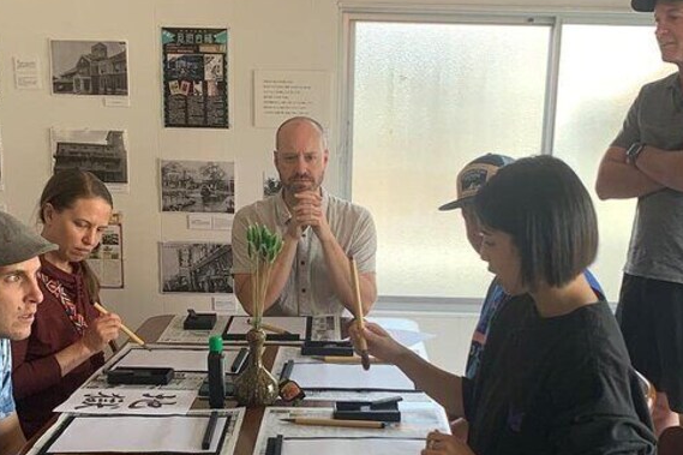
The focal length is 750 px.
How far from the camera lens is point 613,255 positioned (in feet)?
10.7

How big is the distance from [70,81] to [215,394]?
6.35 feet

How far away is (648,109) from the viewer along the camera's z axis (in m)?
2.24

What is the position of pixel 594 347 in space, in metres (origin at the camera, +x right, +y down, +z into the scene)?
(0.40, 0.19, 1.19)

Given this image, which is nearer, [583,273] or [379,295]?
[583,273]

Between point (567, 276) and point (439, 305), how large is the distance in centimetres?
204

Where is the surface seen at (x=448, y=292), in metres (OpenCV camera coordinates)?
(0.47, 0.29, 3.28)

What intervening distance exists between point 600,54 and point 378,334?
200cm

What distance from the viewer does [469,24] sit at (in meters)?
3.10

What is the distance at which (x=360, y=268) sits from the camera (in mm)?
2472

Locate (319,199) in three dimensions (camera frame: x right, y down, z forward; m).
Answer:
(-0.07, -0.09, 2.37)

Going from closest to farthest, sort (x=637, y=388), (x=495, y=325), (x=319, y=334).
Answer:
(x=637, y=388), (x=495, y=325), (x=319, y=334)

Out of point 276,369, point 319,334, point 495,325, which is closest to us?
point 495,325

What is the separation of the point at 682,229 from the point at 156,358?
149 centimetres

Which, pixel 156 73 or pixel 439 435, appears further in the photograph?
pixel 156 73

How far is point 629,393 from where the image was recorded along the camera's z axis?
1181mm

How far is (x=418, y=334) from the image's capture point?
223cm

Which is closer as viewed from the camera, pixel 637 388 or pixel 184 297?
pixel 637 388

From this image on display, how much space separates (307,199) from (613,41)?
163 centimetres

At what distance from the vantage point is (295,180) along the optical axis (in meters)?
2.42

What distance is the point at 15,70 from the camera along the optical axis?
2.98m

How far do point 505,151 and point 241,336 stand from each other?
161 centimetres

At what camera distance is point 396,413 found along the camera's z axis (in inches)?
57.1
